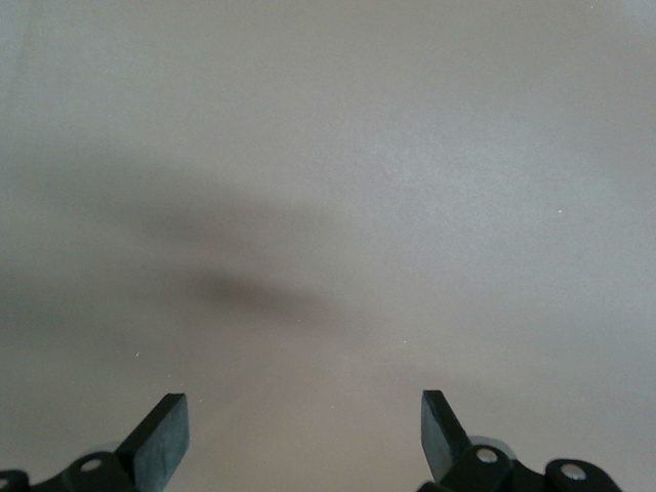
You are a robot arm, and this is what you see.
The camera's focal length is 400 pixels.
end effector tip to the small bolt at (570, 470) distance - 9.7 centimetres.
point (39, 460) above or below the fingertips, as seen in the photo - Below.
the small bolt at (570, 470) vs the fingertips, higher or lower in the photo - Lower.
